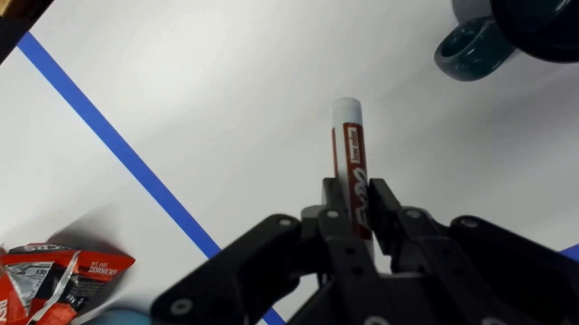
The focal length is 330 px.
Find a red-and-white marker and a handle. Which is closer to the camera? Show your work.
Red-and-white marker: at (350, 173), depth: about 16.4 cm
Handle: at (475, 48), depth: about 22.2 cm
Compare the depths: 16.4 < 22.2
Closer: red-and-white marker
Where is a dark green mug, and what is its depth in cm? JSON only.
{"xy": [513, 21], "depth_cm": 20.3}
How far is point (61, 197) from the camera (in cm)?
41.4
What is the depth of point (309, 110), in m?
0.327
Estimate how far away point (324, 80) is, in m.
0.314
